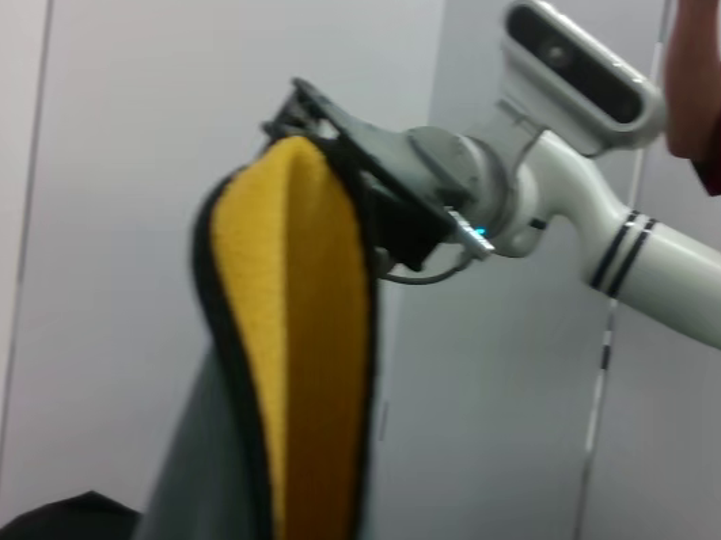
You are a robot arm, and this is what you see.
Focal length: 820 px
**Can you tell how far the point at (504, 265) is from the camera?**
1364 millimetres

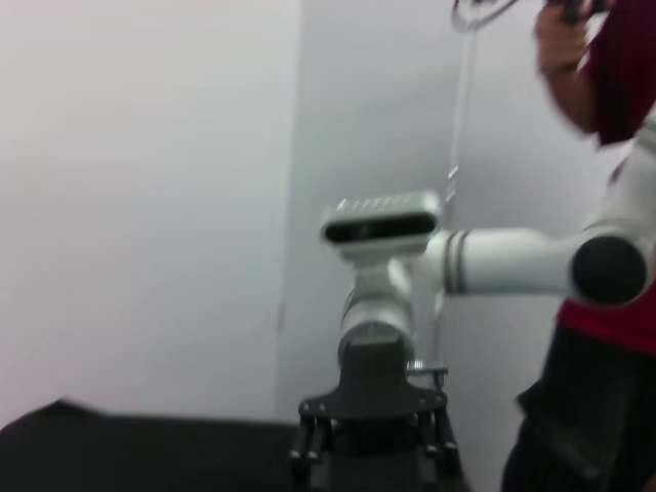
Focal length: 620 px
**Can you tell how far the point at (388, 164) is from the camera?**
1362 millimetres

